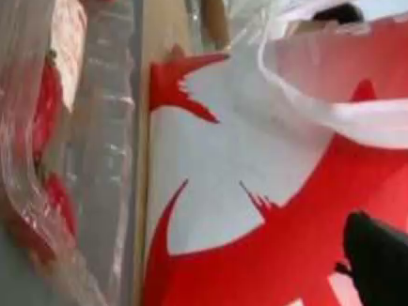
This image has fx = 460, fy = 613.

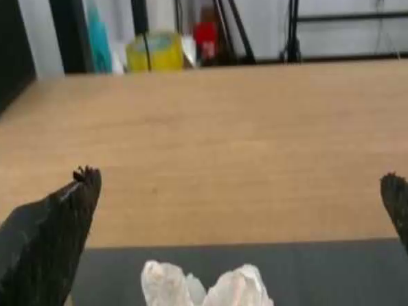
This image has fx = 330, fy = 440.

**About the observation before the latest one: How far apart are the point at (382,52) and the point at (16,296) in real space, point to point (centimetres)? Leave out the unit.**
29

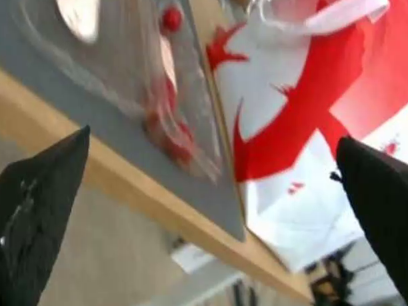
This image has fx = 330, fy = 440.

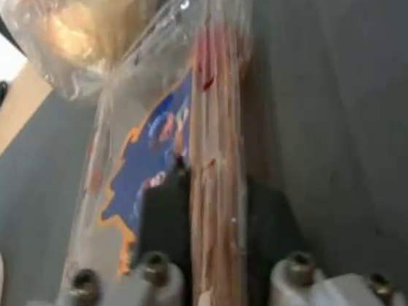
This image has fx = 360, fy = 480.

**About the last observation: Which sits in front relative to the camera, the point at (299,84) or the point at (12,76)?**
point at (299,84)

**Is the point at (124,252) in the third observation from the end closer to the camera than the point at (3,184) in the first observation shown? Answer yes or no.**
no

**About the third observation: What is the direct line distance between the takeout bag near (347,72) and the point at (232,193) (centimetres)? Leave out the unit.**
17

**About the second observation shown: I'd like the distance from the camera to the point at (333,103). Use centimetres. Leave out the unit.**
36

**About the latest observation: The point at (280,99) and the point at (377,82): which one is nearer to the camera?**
point at (377,82)

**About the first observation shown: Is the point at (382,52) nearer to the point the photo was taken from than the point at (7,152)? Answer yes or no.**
no

